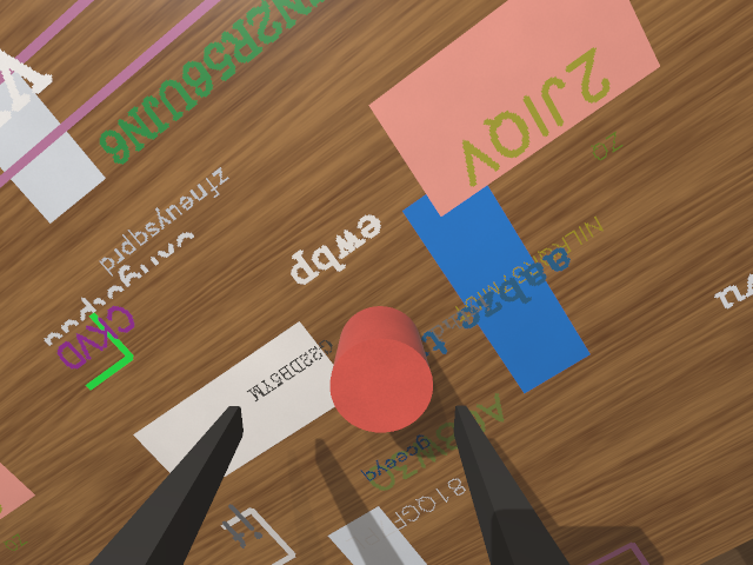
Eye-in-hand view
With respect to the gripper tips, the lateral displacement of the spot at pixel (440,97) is 38 mm to the right.
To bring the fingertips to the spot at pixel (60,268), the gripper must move 136 mm to the left, 49 mm up and 45 mm forward.
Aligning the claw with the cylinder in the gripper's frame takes 13 mm to the right and 20 mm up.
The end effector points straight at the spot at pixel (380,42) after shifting 13 mm to the right and 144 mm up.
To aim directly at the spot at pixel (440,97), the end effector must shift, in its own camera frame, up.
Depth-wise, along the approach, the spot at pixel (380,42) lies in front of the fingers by 50 mm.
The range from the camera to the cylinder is 147 mm.
